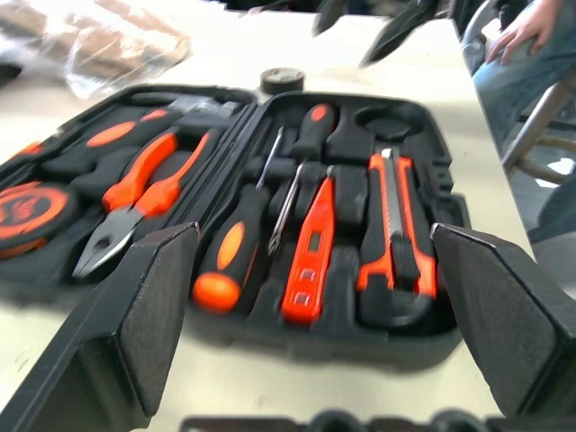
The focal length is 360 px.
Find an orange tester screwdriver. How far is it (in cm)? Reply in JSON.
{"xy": [301, 308], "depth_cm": 15.7}
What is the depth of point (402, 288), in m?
0.169
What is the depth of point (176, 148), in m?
0.276
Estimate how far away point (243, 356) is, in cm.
16.7
